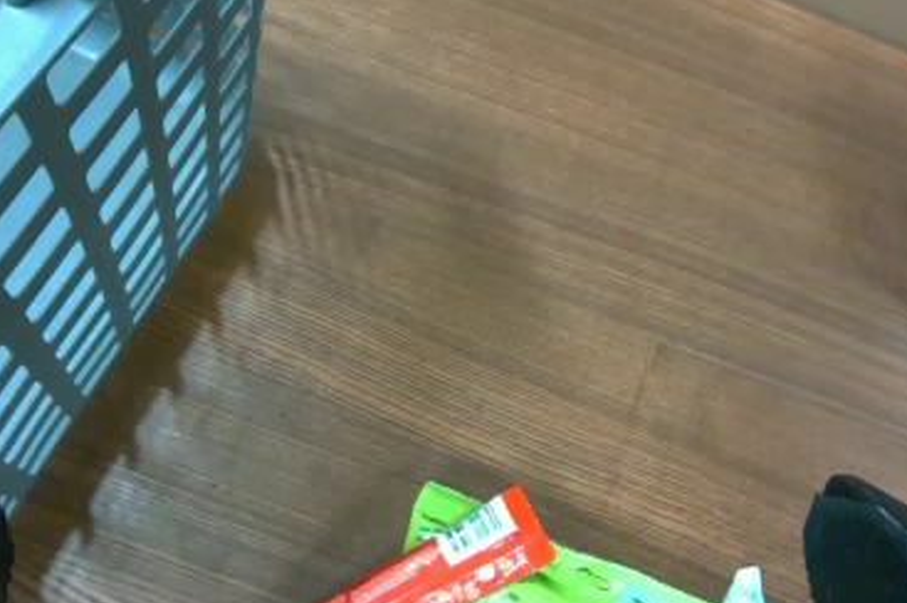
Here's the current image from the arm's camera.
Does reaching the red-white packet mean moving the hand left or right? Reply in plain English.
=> The red-white packet? right.
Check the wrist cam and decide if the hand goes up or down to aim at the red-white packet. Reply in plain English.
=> Head down to aim at the red-white packet.
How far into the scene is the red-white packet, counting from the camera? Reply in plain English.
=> Looks like 337 mm.
